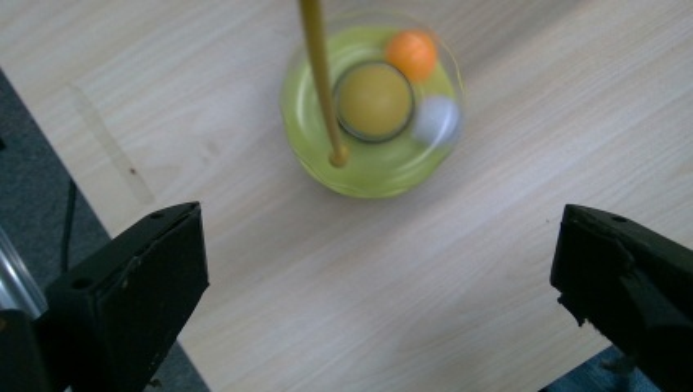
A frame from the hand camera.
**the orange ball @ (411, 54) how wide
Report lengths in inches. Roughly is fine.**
Maybe 1 inch.

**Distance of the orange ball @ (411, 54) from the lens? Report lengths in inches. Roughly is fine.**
The depth is 6 inches.

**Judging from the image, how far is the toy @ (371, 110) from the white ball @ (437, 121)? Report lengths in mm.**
Straight line: 32 millimetres.

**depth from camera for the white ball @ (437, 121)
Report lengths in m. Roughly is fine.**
I'd say 0.16 metres.

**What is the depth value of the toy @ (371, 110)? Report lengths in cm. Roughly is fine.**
I'd say 15 centimetres.

